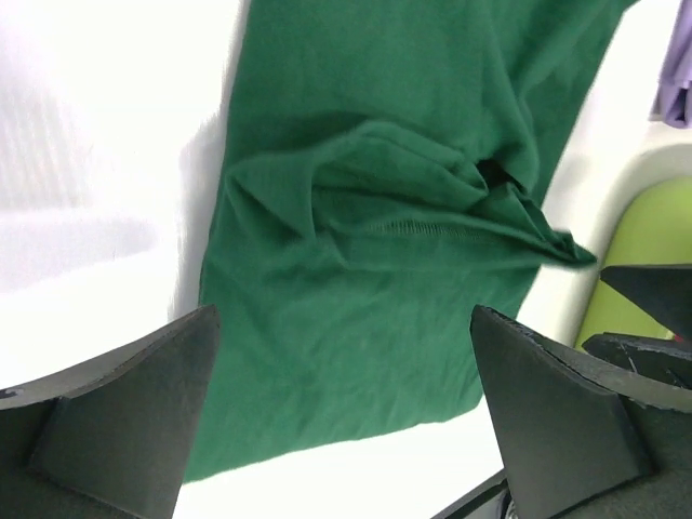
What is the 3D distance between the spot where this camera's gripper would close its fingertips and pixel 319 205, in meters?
0.06

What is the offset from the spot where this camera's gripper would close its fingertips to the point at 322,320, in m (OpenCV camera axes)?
(-0.009, 0.007, 0.058)

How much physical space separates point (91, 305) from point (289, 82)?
0.12 metres

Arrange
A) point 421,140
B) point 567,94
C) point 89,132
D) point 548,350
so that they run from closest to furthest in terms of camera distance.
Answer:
point 548,350 < point 89,132 < point 421,140 < point 567,94

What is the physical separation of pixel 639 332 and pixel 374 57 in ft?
1.19

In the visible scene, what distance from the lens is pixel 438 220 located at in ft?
0.71

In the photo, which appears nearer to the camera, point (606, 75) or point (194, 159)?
point (194, 159)

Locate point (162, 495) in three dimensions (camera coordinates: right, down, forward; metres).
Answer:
(-0.045, 0.056, 0.105)

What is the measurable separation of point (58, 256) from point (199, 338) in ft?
0.23

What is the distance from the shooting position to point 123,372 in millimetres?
87

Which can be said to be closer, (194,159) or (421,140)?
(194,159)

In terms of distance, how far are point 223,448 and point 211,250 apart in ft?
0.34

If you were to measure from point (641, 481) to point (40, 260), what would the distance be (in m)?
0.18

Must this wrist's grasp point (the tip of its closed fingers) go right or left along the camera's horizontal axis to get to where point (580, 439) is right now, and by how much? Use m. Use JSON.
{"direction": "right", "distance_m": 0.047}

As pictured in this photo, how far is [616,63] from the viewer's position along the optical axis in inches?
11.88

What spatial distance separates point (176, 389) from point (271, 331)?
8.3 centimetres

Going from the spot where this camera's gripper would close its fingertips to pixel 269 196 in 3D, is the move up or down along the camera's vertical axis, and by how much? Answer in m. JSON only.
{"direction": "up", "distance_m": 0.046}

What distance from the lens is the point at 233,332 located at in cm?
18.6

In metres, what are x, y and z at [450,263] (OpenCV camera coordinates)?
(0.059, -0.004, 0.233)

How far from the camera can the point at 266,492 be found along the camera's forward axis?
263 mm

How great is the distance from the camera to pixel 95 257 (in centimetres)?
15.9

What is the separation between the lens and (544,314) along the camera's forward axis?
0.39 metres

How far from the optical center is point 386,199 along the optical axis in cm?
20.0

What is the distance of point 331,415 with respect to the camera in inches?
9.60

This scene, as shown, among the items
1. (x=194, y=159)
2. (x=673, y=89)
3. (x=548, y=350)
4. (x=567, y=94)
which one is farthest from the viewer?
(x=673, y=89)

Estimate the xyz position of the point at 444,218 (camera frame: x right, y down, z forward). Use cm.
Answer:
(5.3, -2.7, 21.9)

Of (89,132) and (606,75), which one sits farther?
(606,75)
